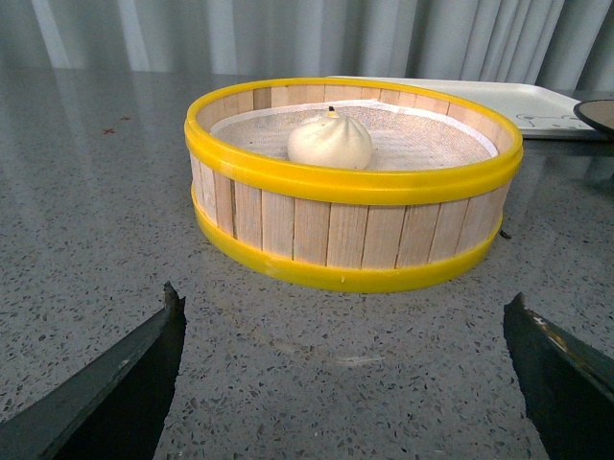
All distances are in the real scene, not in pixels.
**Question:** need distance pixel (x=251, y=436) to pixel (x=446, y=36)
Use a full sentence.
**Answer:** The direct distance between pixel (x=251, y=436) and pixel (x=446, y=36) works out to 740 mm.

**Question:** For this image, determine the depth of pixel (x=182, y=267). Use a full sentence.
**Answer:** Pixel (x=182, y=267) has a depth from the camera of 211 mm.

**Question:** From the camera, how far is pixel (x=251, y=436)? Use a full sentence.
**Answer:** In this image, the depth of pixel (x=251, y=436) is roughly 133 mm.

